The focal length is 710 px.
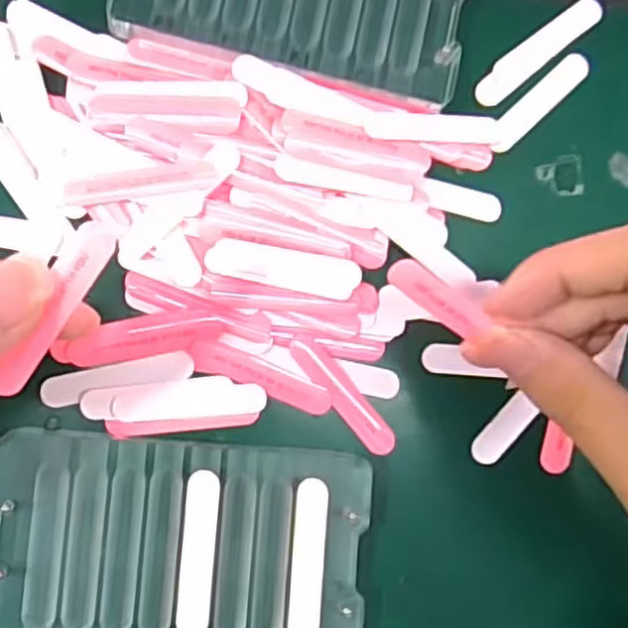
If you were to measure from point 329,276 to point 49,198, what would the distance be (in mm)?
98

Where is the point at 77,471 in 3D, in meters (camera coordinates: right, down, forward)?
(-0.074, 0.050, 0.214)

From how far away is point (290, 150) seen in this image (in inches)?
9.51

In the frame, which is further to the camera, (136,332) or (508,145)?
(508,145)

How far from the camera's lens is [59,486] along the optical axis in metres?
0.212

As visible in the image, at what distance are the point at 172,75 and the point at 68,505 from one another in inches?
5.76

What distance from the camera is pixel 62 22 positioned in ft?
0.779

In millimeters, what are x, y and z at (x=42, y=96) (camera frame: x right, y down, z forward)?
(-92, -74, 233)

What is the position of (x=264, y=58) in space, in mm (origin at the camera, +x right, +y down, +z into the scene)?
(-18, -87, 244)

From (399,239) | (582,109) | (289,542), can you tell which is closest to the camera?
(289,542)

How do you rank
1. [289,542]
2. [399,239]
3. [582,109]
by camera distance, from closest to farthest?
1. [289,542]
2. [399,239]
3. [582,109]

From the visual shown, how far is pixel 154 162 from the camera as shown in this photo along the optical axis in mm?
235

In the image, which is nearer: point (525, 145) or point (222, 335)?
point (222, 335)

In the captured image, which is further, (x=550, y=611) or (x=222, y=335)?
(x=550, y=611)

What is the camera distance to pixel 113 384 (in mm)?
229

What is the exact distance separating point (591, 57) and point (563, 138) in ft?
0.114

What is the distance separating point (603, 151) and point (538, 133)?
2.6cm

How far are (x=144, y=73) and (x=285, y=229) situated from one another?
0.235 feet

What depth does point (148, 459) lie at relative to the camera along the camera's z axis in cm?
21.9

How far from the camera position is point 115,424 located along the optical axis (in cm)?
22.5

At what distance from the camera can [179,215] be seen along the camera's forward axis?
235mm

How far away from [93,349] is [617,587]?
0.205m

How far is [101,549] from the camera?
0.214 metres
